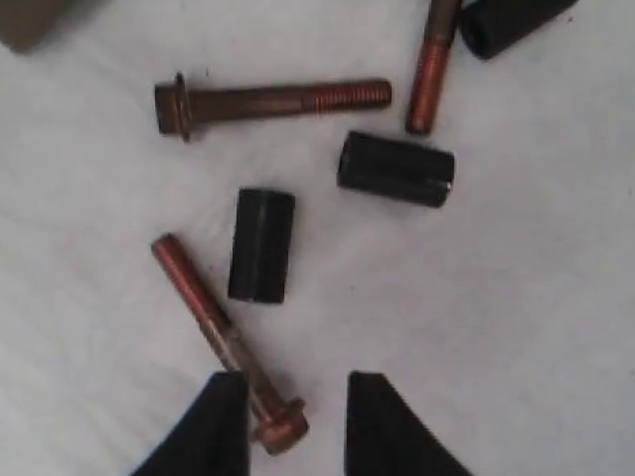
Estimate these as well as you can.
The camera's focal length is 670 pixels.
| the surface at x=37, y=191 depth | 20 centimeters |
| the surface at x=422, y=396 depth estimate | 22 centimeters |
| lens-to-surface at x=437, y=361 distance | 22 centimeters |
| the surface at x=283, y=150 depth estimate | 21 centimeters |
| dist the surface at x=570, y=55 to the surface at x=283, y=150 | 10 centimeters |
